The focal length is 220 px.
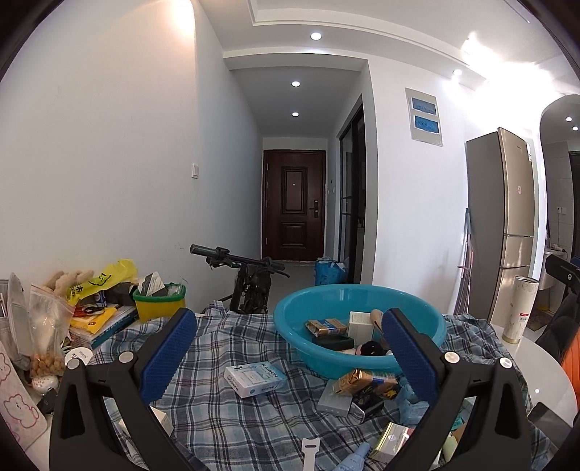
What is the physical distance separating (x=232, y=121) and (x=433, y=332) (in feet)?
7.624

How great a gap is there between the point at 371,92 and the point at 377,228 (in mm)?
1136

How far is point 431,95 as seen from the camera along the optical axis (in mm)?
1346

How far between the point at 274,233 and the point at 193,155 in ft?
10.267

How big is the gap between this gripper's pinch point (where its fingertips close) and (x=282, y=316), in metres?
0.280

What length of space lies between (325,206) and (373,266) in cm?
273.2

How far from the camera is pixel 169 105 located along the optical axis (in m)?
0.856

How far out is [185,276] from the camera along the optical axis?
1.253 m

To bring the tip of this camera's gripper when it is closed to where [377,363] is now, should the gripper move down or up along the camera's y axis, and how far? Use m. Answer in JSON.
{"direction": "down", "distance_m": 0.122}

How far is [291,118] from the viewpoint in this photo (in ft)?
10.106

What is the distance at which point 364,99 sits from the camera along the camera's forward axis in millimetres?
1622

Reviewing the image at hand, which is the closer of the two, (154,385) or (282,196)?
(154,385)

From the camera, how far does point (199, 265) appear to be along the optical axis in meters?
1.479

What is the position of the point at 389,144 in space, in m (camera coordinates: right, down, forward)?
(0.768, -0.769, 1.469)

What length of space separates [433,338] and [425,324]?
0.377 feet

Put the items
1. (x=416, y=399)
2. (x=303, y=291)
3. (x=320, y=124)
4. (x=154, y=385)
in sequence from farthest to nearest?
1. (x=320, y=124)
2. (x=303, y=291)
3. (x=416, y=399)
4. (x=154, y=385)

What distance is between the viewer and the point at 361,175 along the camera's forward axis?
2.308 meters

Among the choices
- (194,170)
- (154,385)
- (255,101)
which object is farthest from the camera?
(255,101)

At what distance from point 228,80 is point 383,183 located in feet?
5.532

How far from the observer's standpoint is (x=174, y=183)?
3.488 ft

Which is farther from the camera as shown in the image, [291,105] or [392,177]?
[291,105]

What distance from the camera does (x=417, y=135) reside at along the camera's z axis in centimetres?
143.3

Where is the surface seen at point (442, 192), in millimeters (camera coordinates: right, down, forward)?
(1263, -434, 1503)

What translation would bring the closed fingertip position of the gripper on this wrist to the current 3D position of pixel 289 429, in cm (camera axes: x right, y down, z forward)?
(-0.1, 20.5, 8.6)

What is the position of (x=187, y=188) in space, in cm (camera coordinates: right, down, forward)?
(-62.4, -34.0, 122.6)

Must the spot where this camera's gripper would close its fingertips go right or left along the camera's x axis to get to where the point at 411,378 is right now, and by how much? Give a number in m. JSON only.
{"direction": "right", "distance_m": 0.052}

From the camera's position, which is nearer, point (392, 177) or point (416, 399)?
point (416, 399)
